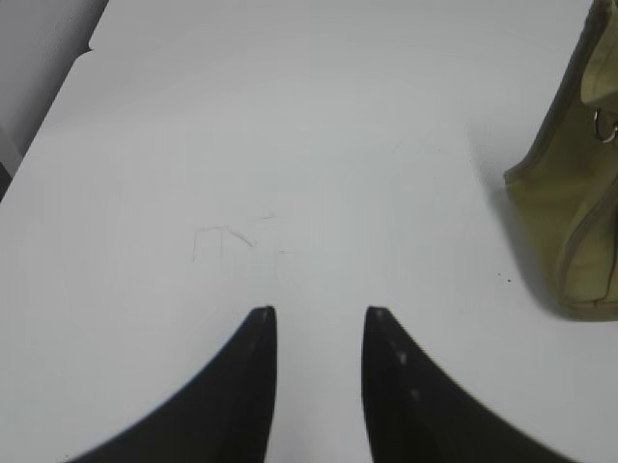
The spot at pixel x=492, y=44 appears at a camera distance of 60.9 cm.
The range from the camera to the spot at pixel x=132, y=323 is 35.0 cm.
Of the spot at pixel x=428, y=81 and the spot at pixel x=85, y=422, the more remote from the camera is the spot at pixel x=428, y=81.
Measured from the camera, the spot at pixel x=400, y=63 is 58.6 cm away.
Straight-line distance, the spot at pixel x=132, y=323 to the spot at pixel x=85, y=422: 7.1 cm.
